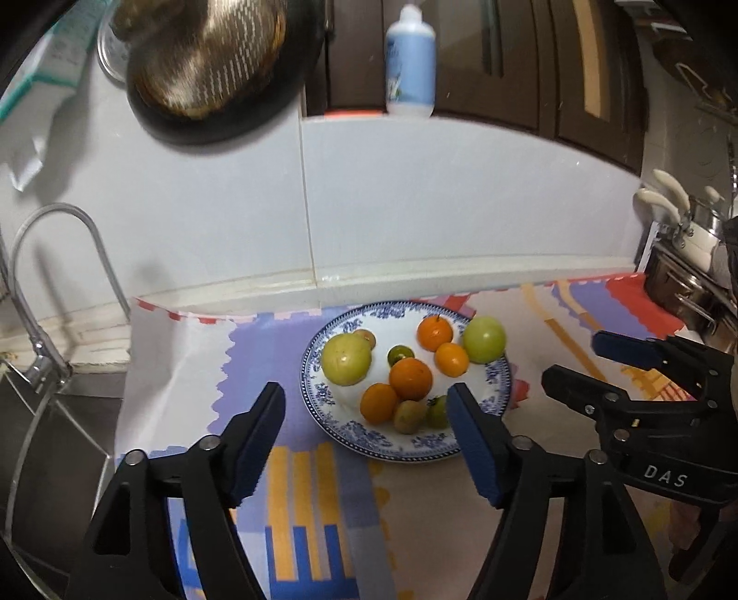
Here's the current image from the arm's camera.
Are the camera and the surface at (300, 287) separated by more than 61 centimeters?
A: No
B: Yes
A: No
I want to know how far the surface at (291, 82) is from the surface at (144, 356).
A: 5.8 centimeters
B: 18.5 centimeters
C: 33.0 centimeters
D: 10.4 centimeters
C: 33.0 centimeters
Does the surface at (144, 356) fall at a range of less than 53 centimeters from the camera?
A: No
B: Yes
B: Yes
